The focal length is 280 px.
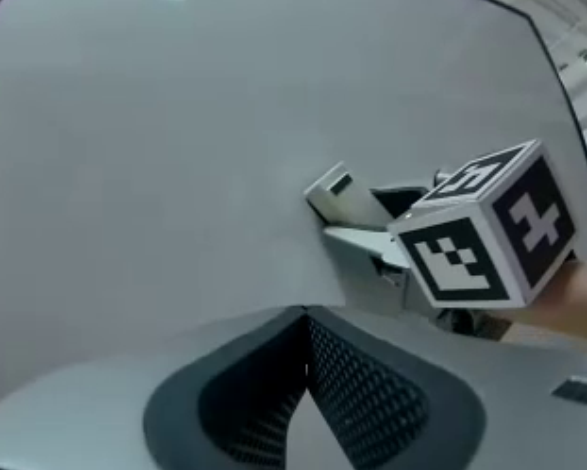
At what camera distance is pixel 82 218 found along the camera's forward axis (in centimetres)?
26.6

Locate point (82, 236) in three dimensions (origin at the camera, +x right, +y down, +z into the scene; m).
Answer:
(-0.218, 0.011, 0.264)

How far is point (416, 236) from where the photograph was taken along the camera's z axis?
15.3 centimetres

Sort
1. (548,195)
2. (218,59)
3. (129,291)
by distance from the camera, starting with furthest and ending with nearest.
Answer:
(218,59) → (129,291) → (548,195)

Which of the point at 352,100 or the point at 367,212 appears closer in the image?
the point at 367,212

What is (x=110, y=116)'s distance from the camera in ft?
0.917

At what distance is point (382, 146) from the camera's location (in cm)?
33.4

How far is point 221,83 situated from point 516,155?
31.3cm

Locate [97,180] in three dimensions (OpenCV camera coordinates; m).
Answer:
(-0.212, -0.050, 0.272)

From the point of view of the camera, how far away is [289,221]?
0.303m

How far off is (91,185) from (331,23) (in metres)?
0.393

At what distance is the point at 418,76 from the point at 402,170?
16.9 cm

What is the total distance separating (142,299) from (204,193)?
0.404ft

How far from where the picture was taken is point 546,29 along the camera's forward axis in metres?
1.627

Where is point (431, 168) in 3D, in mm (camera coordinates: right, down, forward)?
(183, -82, 345)

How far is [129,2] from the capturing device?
29.5 cm

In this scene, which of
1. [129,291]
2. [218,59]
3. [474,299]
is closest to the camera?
[474,299]

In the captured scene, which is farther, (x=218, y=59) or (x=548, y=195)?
(x=218, y=59)

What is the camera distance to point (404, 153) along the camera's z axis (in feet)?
1.115

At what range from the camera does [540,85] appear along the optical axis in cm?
43.5

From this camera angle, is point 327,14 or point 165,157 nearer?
point 165,157

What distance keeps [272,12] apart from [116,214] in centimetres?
34.7

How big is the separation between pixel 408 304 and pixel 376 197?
0.402 feet
